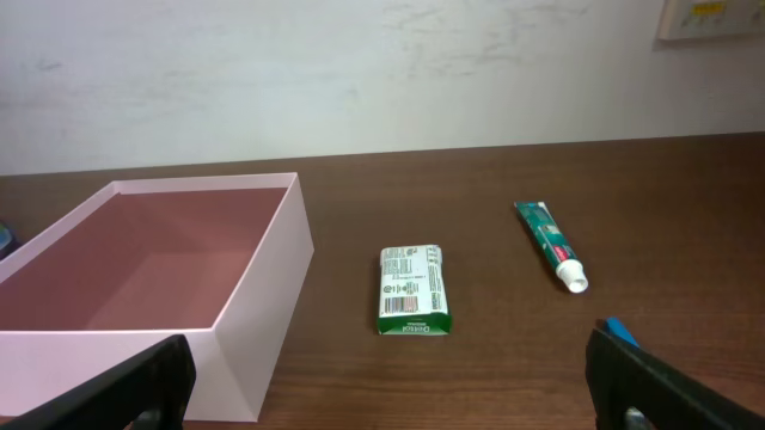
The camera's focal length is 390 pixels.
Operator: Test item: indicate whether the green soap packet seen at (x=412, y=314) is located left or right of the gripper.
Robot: right
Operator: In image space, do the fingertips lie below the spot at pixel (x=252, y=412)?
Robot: no
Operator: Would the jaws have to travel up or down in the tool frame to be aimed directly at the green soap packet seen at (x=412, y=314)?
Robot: down
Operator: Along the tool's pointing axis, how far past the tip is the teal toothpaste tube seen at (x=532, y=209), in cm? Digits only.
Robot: 31.3
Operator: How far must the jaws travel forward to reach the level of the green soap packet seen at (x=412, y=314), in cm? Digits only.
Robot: 16.1
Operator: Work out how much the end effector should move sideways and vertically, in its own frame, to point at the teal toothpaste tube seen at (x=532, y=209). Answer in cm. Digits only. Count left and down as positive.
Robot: (-16.4, 9.9)
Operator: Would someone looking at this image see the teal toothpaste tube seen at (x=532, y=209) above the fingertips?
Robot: yes
